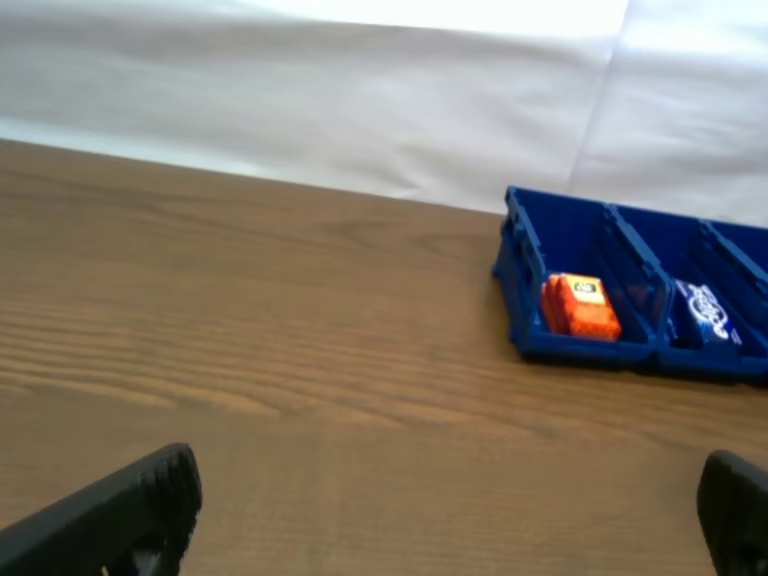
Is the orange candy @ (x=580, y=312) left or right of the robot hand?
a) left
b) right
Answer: b)
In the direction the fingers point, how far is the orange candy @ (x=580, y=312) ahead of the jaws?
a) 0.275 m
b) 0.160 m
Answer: a)
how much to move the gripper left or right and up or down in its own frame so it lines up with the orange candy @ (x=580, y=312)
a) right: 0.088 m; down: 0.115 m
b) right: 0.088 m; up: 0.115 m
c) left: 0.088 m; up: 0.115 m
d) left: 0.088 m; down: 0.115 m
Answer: a)
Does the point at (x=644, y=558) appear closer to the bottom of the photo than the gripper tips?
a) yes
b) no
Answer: a)
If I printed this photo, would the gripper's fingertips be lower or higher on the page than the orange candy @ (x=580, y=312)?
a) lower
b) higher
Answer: a)
